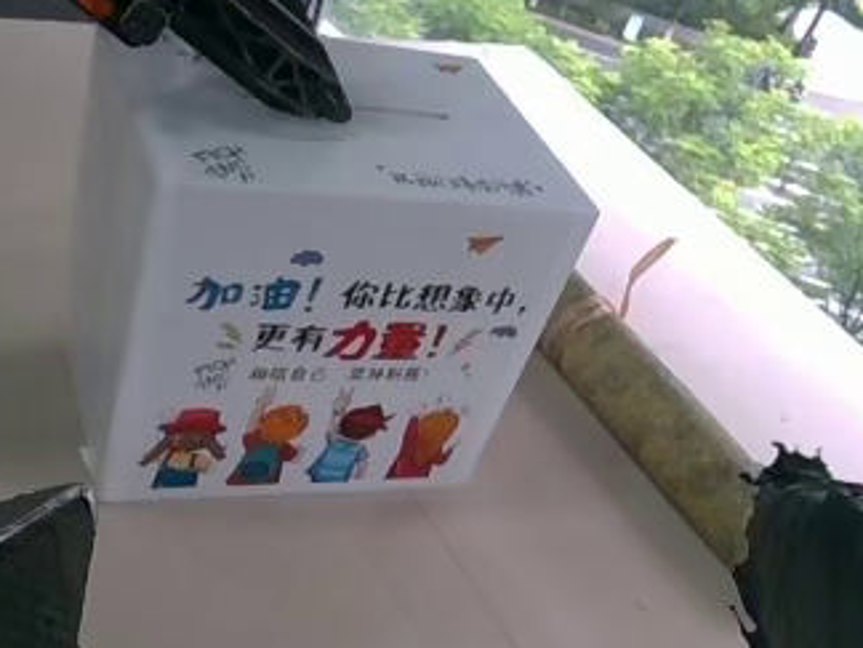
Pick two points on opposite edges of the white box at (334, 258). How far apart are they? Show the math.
True size ≈ 20.0 cm
Edge pixels: (332, 488), (337, 40)
Apparent size = √((337 − 332)² + (488 − 40)²) = 448 px
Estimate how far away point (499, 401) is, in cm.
48.3
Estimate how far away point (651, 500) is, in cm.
53.6
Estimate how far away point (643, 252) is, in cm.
69.9
